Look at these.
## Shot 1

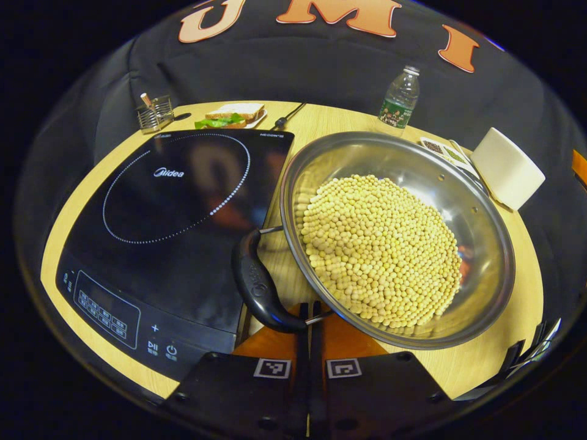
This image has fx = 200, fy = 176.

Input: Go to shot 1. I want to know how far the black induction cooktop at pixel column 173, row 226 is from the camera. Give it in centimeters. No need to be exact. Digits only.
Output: 15
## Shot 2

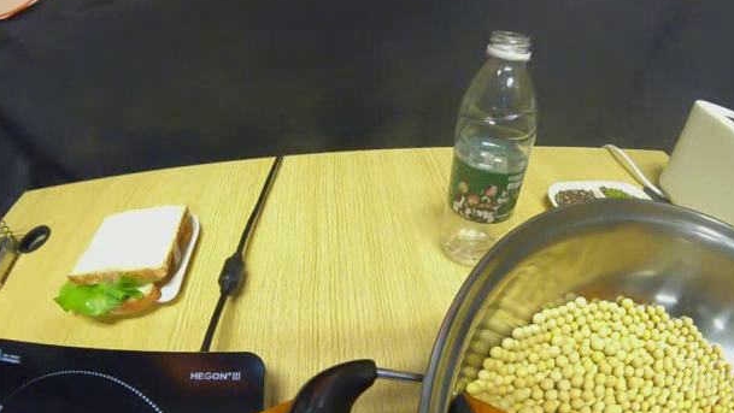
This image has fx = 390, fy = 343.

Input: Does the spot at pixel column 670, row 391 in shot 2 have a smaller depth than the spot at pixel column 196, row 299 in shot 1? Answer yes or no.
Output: No.
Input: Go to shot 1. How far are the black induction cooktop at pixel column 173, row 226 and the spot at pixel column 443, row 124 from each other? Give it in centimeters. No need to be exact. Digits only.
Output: 80
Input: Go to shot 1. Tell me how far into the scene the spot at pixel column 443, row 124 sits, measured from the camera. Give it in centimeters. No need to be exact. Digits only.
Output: 46
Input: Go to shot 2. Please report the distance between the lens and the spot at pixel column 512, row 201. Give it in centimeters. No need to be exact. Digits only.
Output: 31
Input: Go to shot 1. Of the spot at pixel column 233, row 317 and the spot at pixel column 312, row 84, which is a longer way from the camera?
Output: spot at pixel column 312, row 84
